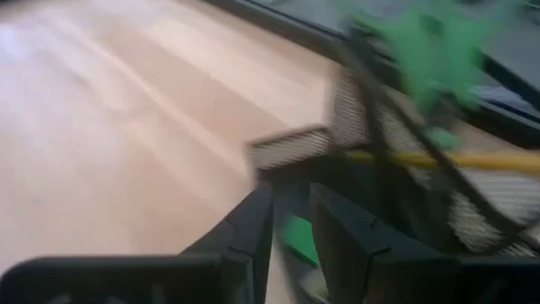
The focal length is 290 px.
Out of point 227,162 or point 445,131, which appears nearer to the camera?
point 445,131

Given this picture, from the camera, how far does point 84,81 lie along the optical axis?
284mm

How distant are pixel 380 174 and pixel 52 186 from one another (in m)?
0.224

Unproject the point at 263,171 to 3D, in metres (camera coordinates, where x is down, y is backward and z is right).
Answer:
(0.013, -0.193, -0.004)

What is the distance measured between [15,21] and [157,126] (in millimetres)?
304

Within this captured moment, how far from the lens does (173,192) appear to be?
20.2 cm

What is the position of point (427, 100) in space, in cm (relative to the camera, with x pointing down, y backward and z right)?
(-2.4, -12.9, 7.2)

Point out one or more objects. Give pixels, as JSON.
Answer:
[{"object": "yellow pencil", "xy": [481, 161]}]

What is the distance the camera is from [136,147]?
0.229 meters

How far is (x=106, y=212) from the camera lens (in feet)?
0.635

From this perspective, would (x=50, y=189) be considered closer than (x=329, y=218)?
No

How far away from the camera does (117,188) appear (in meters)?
0.205

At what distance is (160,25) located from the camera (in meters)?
0.348

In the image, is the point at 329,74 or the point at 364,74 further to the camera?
the point at 329,74

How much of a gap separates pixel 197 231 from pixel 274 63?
18.6 centimetres

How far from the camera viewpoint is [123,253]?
0.577 feet

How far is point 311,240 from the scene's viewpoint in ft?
0.544

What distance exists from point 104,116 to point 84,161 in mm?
49
